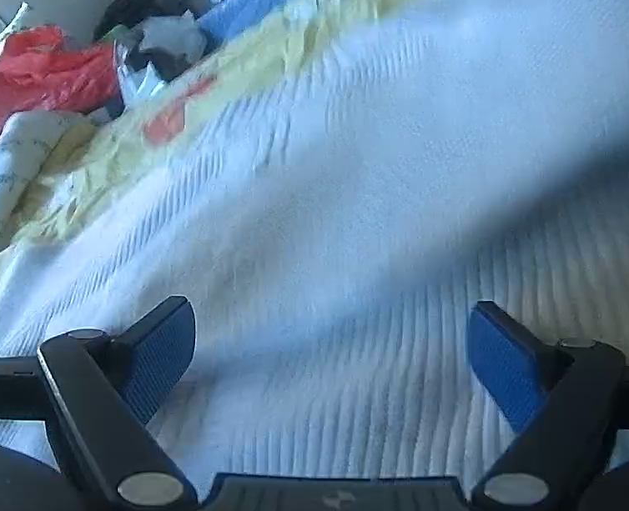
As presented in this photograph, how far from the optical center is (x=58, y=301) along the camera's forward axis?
0.409 metres

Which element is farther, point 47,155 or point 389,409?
point 47,155

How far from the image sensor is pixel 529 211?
182mm

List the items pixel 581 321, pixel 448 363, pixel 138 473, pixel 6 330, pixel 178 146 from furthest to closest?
pixel 178 146, pixel 6 330, pixel 448 363, pixel 581 321, pixel 138 473

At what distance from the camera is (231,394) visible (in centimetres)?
23.0

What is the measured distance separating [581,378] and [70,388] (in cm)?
7.3

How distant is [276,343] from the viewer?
9.28 inches

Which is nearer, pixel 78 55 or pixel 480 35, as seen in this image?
pixel 480 35

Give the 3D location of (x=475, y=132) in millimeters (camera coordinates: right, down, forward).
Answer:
(59, -45, 222)

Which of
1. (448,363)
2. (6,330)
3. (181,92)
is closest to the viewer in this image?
(448,363)

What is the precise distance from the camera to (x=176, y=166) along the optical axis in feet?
1.473

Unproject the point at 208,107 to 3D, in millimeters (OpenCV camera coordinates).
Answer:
(-94, -129, 532)

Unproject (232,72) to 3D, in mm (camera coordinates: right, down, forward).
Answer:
(-78, -169, 561)

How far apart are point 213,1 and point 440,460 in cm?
166.3

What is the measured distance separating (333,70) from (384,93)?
0.271ft

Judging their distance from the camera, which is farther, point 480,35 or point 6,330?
point 6,330

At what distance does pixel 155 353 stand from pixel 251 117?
1.043 ft

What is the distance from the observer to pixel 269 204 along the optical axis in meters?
0.320

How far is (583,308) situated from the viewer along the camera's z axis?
152 millimetres

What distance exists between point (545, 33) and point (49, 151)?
0.725m

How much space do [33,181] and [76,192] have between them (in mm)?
184

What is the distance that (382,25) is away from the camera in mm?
373

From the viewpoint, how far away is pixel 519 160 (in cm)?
19.2
